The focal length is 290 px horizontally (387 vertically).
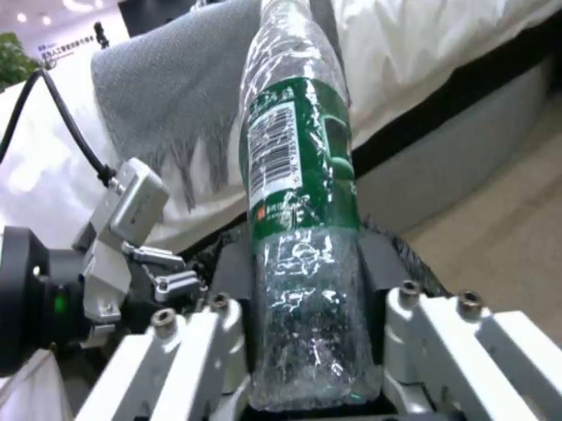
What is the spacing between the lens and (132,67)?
0.454 m

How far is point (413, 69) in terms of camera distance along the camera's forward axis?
2.044ft

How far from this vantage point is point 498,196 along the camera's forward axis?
0.813 m

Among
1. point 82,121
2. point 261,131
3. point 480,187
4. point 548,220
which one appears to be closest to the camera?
point 261,131

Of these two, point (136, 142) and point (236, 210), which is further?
point (236, 210)

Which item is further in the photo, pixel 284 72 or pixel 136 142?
pixel 136 142

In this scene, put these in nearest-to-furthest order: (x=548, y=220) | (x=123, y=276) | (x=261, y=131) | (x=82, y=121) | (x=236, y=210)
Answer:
(x=261, y=131)
(x=123, y=276)
(x=82, y=121)
(x=236, y=210)
(x=548, y=220)

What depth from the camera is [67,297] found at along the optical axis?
192 mm

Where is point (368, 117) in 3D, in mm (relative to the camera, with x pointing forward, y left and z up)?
(616, -186, 144)

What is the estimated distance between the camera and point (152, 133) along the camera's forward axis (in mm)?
474

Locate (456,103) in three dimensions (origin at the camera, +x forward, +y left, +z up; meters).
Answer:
(0.786, -0.481, 0.214)

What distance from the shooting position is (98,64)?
445 mm

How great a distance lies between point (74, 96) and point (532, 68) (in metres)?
1.206

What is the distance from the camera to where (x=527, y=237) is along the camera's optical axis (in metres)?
0.680

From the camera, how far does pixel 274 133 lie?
11.6 cm

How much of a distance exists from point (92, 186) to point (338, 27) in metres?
0.472

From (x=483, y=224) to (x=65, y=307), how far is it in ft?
2.882

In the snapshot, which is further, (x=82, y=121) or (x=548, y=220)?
(x=548, y=220)

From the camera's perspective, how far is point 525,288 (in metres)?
0.589

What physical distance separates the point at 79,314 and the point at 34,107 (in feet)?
1.226

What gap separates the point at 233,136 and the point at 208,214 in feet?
0.385

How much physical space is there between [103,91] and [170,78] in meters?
0.100

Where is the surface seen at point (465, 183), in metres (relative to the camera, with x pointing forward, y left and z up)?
(0.846, -0.543, 0.053)
